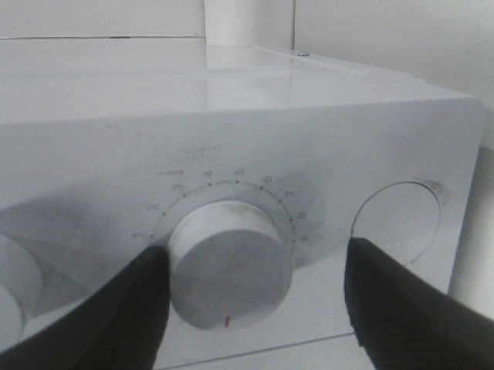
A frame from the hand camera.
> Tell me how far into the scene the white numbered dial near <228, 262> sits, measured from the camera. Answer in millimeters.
About 109 mm
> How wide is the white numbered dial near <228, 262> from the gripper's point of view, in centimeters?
About 3.6 cm
